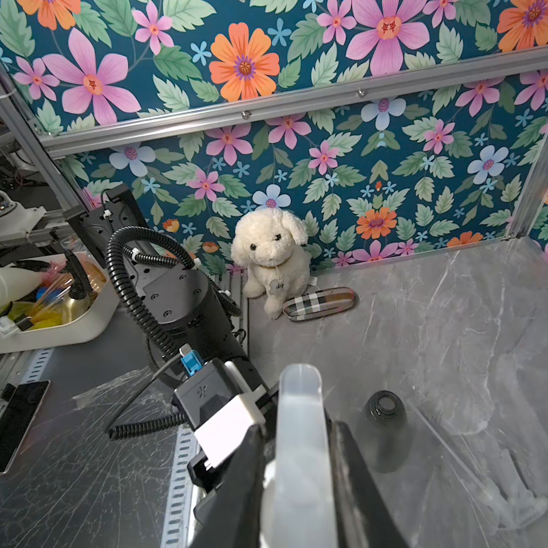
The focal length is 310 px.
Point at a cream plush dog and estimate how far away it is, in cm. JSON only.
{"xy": [269, 233], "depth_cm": 60.5}
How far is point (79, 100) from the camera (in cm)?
52.6
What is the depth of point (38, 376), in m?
0.684
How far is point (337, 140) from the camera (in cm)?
61.9
